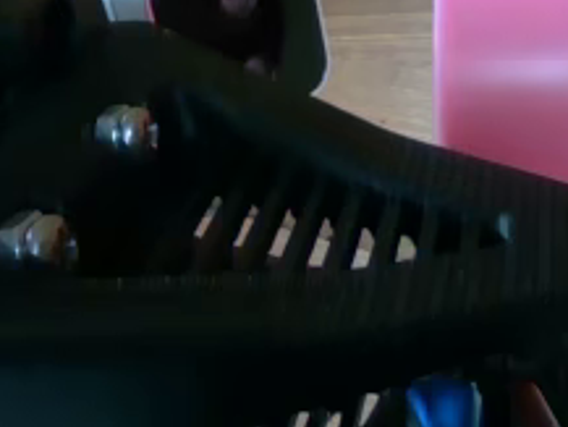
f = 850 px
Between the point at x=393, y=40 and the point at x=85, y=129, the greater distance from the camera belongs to the point at x=393, y=40.
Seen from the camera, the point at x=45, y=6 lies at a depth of 12.0 centimetres.
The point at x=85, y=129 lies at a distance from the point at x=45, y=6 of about 2.4 centimetres.
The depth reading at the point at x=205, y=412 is 8.4 centimetres.
